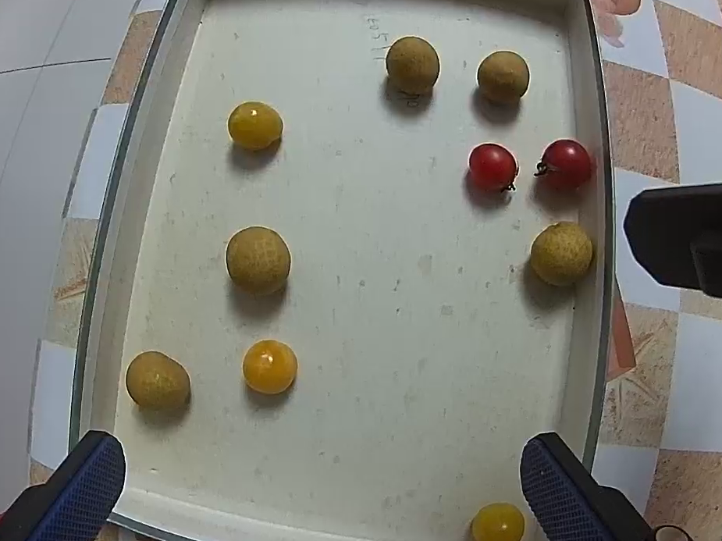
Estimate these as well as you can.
Q1. In image pixel coordinates, with x growing rightward, does the yellow cherry tomato seen at (271, 364) have a larger x value than the red cherry tomato seen at (566, 166)?
A1. No.

Q2. In a photo editor, should I drag the red cherry tomato seen at (566, 166) left or right to bring it horizontally closer to the brown round fruit seen at (258, 258)?
A2. Left.

Q3. Which of the yellow cherry tomato seen at (271, 364) or the red cherry tomato seen at (566, 166) has the larger y coordinate if y increases downward in the image?
A3. The yellow cherry tomato.

